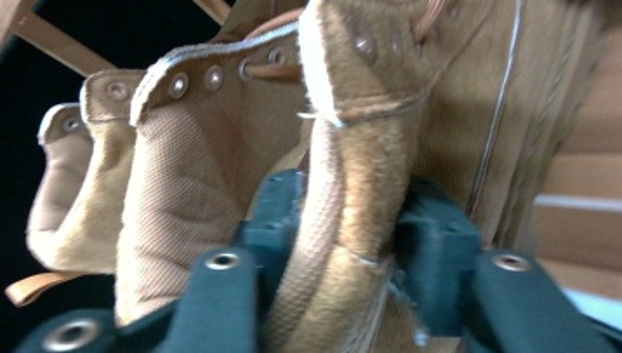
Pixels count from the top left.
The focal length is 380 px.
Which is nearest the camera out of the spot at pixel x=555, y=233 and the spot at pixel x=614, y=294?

The spot at pixel x=614, y=294.

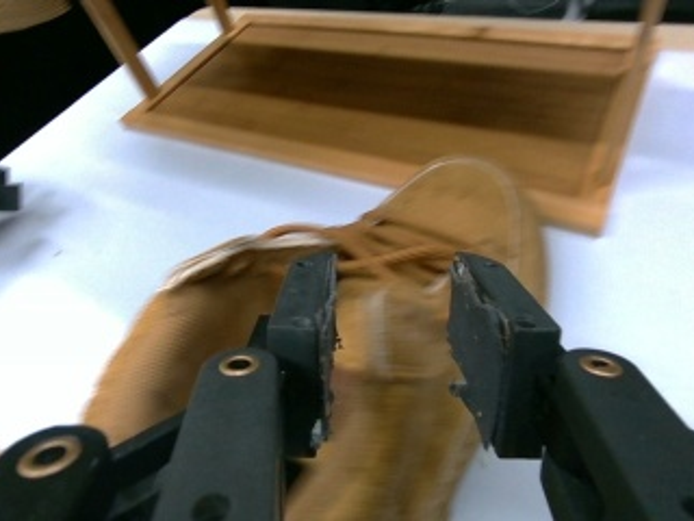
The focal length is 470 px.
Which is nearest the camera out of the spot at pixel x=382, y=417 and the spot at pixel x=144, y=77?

The spot at pixel x=382, y=417.

